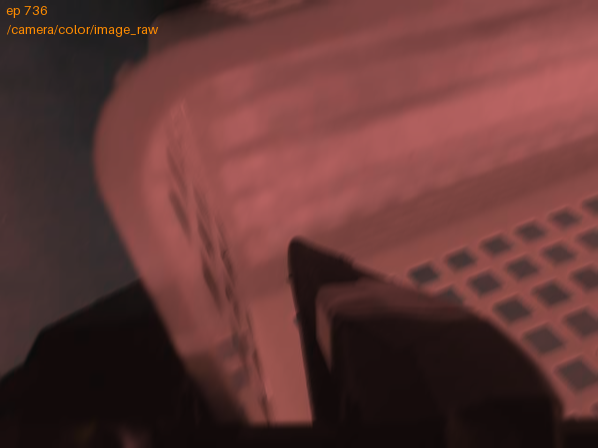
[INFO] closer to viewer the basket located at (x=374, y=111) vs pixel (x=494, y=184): The basket located at (x=374, y=111).
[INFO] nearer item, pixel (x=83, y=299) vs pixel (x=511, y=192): Pixel (x=83, y=299).
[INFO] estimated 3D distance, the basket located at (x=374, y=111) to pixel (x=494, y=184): 3 inches.
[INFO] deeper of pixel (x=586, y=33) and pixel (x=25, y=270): Pixel (x=586, y=33).
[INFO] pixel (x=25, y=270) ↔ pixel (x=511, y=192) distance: 8 inches.
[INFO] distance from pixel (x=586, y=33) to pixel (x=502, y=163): 2 inches.
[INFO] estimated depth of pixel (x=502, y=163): 10 inches.
